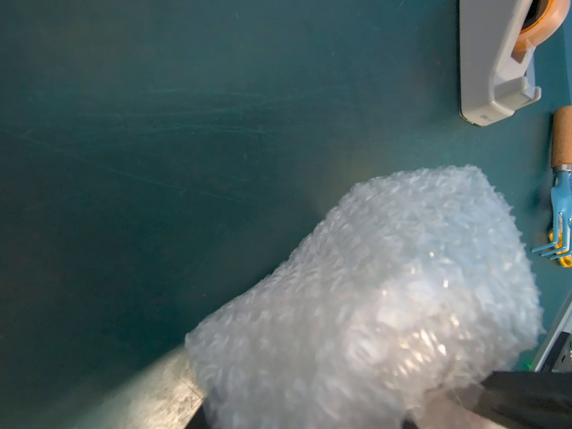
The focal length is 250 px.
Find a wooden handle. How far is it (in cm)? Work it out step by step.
Location: (565, 116)
Endpoints: (563, 164), (565, 106)
Size in pixels = √((565 - 563)² + (164 - 106)²) = 58 px
True size ≈ 7.1 cm
Distance from the camera = focal length · true size / size in pixels = 250 · 7.1 / 58 = 30.6 cm
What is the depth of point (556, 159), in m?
0.315
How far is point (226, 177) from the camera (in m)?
0.119
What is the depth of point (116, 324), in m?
0.099
